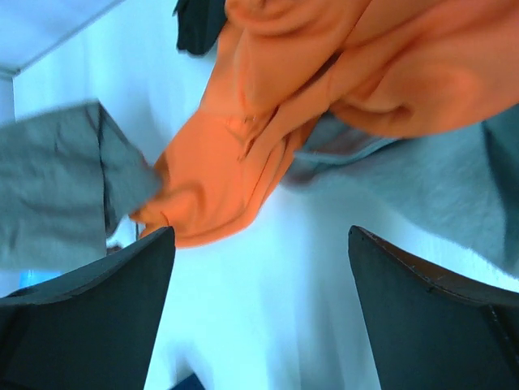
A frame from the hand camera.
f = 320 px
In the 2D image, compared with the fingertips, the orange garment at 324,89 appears higher.
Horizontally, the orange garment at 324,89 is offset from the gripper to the right.
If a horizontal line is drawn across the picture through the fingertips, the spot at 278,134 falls above it.
